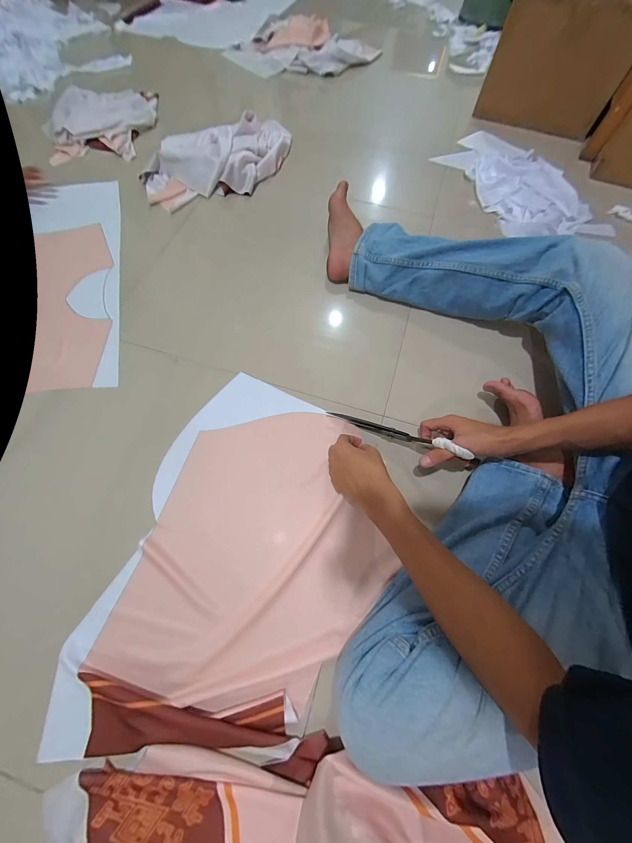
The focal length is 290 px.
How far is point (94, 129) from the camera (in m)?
0.852
